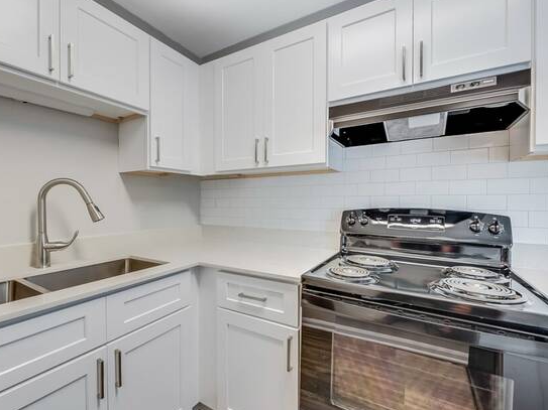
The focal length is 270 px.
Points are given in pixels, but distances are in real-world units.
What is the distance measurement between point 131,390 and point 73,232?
922 mm

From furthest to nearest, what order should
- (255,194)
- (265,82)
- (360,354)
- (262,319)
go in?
(255,194), (265,82), (262,319), (360,354)

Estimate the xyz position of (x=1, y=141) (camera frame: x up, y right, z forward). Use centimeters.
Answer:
(30, -130, 126)

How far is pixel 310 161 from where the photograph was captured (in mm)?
1517

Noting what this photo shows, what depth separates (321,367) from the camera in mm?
1128

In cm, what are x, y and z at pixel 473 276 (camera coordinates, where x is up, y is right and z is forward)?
(-31, 86, 118)

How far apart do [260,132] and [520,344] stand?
57.7 inches

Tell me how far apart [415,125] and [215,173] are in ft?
4.09

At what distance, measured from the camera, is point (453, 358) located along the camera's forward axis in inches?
35.6

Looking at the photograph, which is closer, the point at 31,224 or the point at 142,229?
the point at 31,224

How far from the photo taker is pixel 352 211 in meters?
1.66

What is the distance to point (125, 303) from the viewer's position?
3.77 feet

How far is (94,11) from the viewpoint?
4.26 feet

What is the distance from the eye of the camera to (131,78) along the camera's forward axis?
1.48 m

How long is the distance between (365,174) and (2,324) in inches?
68.6

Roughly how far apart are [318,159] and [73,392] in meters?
1.45

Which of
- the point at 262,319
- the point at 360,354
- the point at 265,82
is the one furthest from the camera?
the point at 265,82

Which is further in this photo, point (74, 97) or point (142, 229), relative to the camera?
point (142, 229)

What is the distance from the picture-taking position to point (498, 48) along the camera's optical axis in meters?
1.12

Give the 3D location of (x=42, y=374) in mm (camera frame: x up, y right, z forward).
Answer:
(-567, -775, 887)

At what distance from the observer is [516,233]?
135 centimetres

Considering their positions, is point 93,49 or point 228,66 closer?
point 93,49

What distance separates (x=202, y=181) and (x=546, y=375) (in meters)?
2.24
